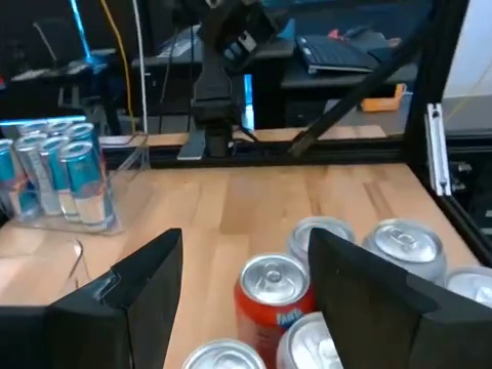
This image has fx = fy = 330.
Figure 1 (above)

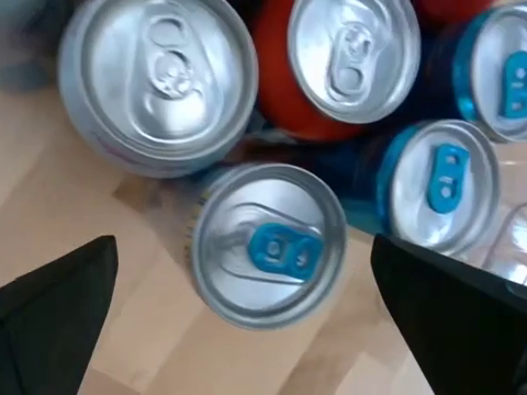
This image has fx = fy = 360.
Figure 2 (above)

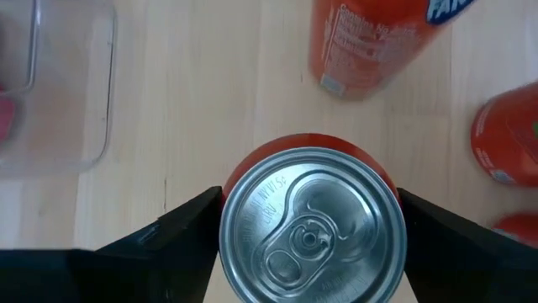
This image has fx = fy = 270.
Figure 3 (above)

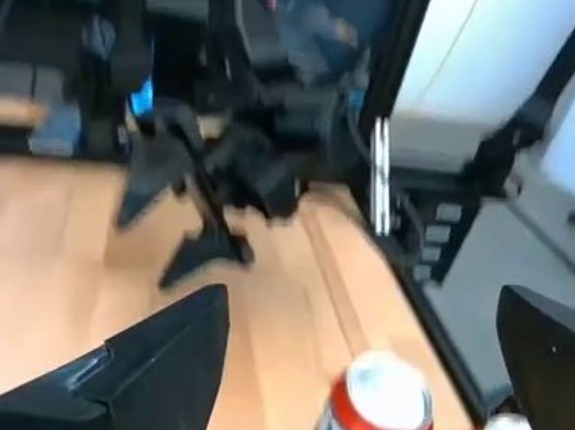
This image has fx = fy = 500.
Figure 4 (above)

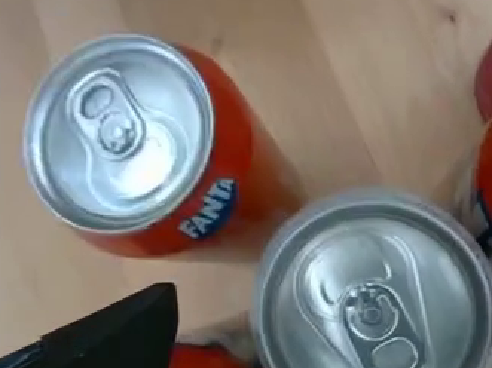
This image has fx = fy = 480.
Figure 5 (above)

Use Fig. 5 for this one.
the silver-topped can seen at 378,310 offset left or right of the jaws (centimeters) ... 1 right
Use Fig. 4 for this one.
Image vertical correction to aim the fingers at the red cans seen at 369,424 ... down
